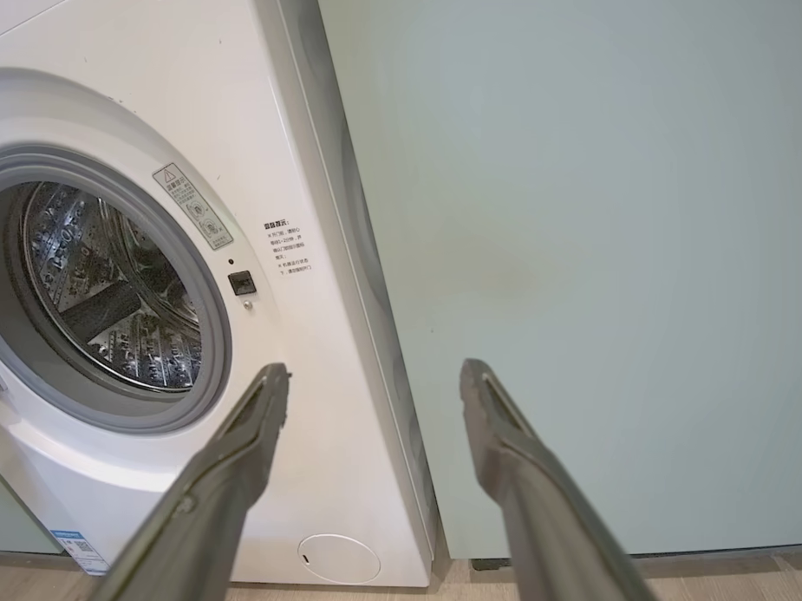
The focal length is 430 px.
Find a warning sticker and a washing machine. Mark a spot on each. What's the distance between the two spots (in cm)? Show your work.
Warning sticker: pixel (168, 176), depth ≈ 36.8 cm
Washing machine: pixel (180, 254), depth ≈ 39.9 cm
Offset across the image ≈ 6.5 cm
Depth offset = 39.9 - 36.8 = 3.1 cm
Total distance = √(offset across the image² + depth offset²) = √(6.5² + 3.1²) = 7.2 cm
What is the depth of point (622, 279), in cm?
34.2
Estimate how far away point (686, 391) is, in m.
0.380
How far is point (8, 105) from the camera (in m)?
0.361
